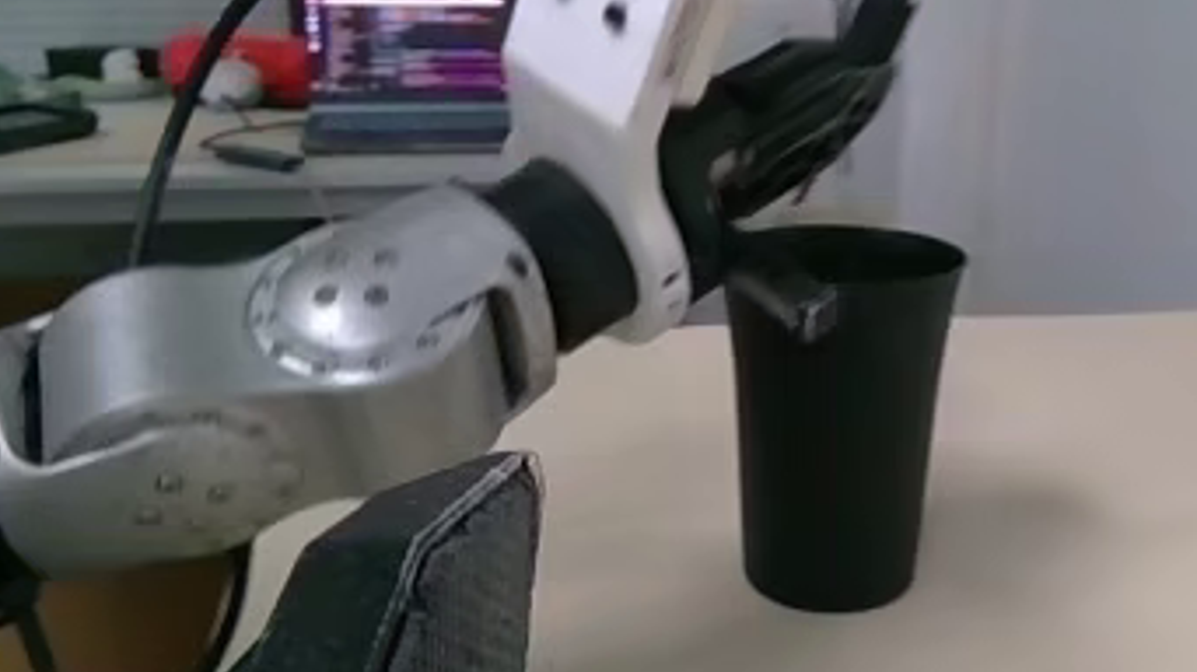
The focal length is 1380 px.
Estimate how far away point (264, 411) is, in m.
0.302
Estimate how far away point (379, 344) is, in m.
0.305
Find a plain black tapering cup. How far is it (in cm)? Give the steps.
Position in the image: (845, 428)
Opposite edges: (736, 402), (933, 434)
Size in the image = √((933 - 736)² + (434 - 402)²) = 200 px
Real size ≈ 6.5 cm
Distance from the camera = focal length · real size / size in the image = 1380 · 6.5 / 200 = 44.9 cm
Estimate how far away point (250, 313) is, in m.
0.310
